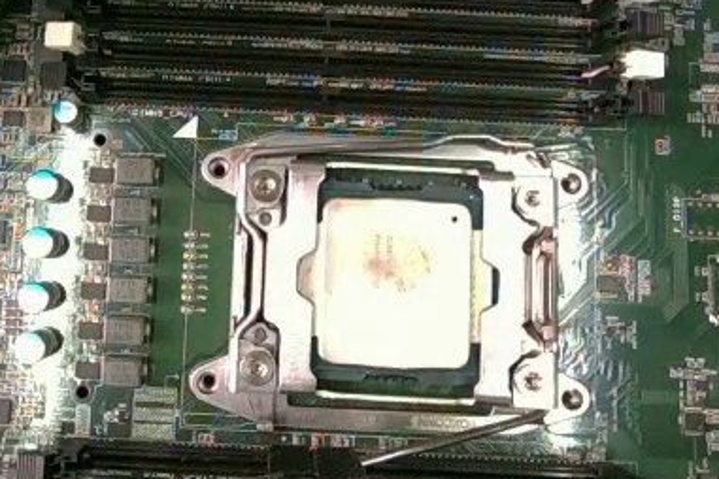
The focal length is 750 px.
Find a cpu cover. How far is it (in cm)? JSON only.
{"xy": [267, 287], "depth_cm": 19.1}
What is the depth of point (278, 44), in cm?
20.3
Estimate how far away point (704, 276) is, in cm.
19.6
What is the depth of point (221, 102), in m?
0.199
